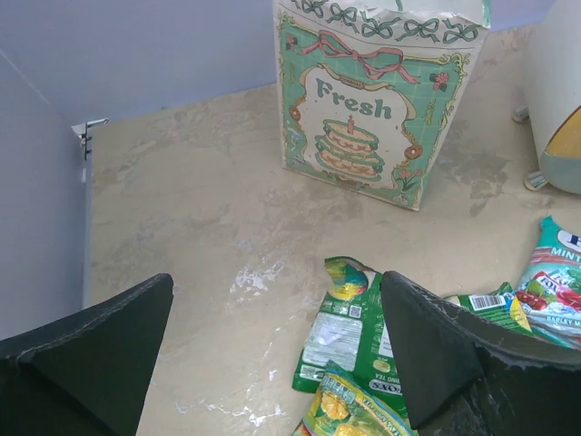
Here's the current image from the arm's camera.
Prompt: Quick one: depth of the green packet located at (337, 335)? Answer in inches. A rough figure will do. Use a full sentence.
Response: Measured from the camera, the green packet located at (337, 335) is 15 in away.

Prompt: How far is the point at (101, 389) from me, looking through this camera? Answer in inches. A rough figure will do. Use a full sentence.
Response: Along the camera's viewing axis, the point at (101, 389) is 4 in out.

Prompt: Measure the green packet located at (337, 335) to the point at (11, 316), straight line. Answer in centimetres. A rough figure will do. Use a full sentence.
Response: As the crow flies, the green packet located at (337, 335) to the point at (11, 316) is 35 cm.

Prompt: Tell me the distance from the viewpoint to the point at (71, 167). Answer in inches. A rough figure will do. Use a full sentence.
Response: From where the picture was taken, the point at (71, 167) is about 23 in away.

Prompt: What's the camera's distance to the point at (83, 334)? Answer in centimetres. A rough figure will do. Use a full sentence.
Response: The point at (83, 334) is at a depth of 9 cm.

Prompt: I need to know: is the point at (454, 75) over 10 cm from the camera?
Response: yes

